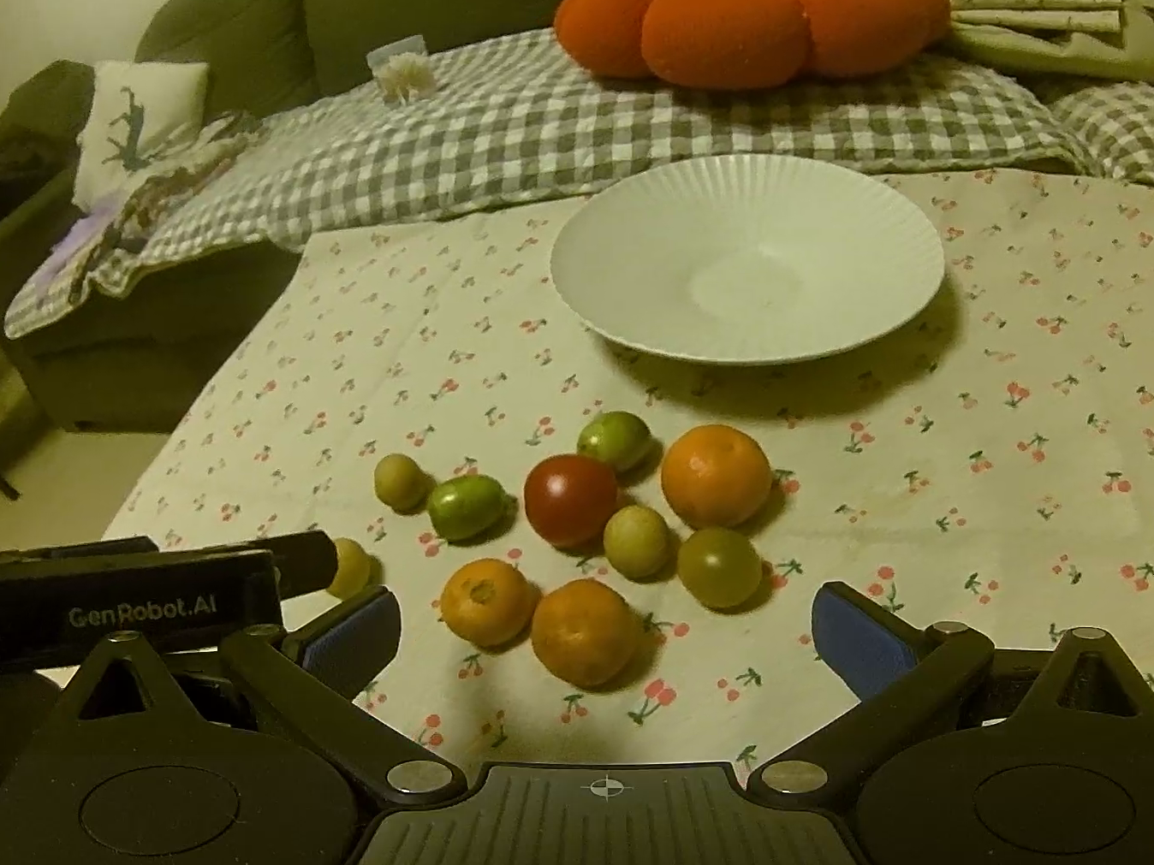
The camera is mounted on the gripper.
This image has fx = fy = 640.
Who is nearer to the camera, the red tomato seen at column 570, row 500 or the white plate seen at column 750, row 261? the red tomato
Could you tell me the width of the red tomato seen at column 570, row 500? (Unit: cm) around 3.6 cm
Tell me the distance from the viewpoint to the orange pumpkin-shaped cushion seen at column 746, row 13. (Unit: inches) around 15.0 in
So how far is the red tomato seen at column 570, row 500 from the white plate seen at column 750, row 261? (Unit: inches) around 8.0 in
